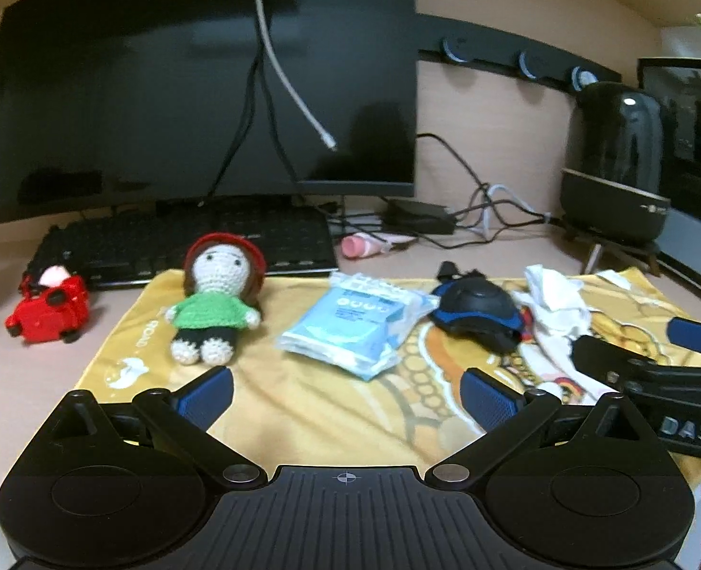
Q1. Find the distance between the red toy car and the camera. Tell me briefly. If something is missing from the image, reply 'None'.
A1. 24cm from the camera.

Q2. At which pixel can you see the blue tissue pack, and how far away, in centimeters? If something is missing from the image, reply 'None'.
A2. <350, 326>, 25cm

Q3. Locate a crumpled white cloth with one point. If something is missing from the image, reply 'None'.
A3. <555, 307>

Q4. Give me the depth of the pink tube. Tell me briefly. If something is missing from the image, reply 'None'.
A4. Looks like 46cm.

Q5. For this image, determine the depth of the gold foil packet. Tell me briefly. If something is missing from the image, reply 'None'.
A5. None

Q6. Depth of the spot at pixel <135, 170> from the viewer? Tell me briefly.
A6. I'd estimate 40cm.

